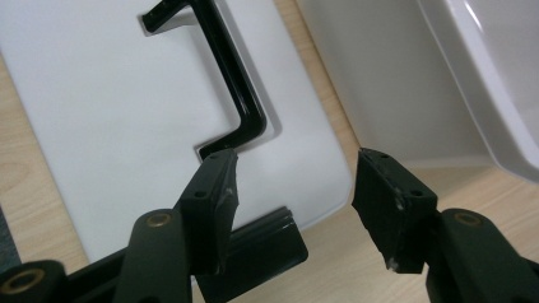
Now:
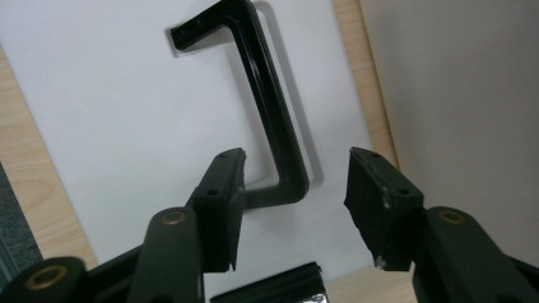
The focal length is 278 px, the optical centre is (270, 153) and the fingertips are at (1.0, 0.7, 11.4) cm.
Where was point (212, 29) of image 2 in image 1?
[176, 8]
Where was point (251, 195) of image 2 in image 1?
[218, 141]
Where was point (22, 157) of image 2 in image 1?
[2, 141]
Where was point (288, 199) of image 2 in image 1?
[250, 137]
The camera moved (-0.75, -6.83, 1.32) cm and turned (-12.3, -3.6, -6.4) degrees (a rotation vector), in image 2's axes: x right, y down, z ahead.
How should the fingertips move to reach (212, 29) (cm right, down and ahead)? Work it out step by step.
Same point in image 1: (176, 8)
Lens distortion: small
With the camera's turn undone = (176, 8) rotated by (12.3, 3.6, 6.4) degrees = (205, -86)
Disparity in y = -86 - 29 = -115 px
Pixels from centre = -86 - 153 = -239 px
Depth = (focal length * move down - pixels from centre * move ahead) / disparity = (278 * (-6.83) - (-239) * 1.32) / (-115) = (-1898.74 - (-315.48)) / (-115) = -1583.26 / (-115) = 13.8 cm
Right of the camera = (x - centre x) * depth / focal length = (212 - 270) * 13.8 / 278 = -2.9 cm
Down from the camera = (y - centre y) * depth / focal length = (29 - 153) * 13.8 / 278 = -6.2 cm
Offset = (right, down, depth) - fingertips = (-2.9, -6.2, 13.8) - (1.0, 0.7, 11.4) = (-3.9, -6.9, 2.4) cm
Would closing now pinch that exact spot? no
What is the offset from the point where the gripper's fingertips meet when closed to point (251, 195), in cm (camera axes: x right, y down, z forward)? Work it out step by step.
Same point in image 1: (218, 141)
Lens distortion: small
With the camera's turn undone = (218, 141) rotated by (12.3, 3.6, 6.4) degrees = (240, 75)
Disparity in y = 75 - 195 = -120 px
Pixels from centre = 75 - 153 = -78 px
Depth = (focal length * move down - pixels from centre * move ahead) / disparity = (278 * (-6.83) - (-78) * 1.32) / (-120) = (-1898.74 - (-102.96)) / (-120) = -1795.78 / (-120) = 15.0 cm
Right of the camera = (x - centre x) * depth / focal length = (251 - 270) * 15.0 / 278 = -1.0 cm
Down from the camera = (y - centre y) * depth / focal length = (195 - 153) * 15.0 / 278 = 2.3 cm
Offset = (right, down, depth) - fingertips = (-1.0, 2.3, 15.0) - (1.0, 0.7, 11.4) = (-2.0, 1.6, 3.6) cm
Would closing now pinch that exact spot? no
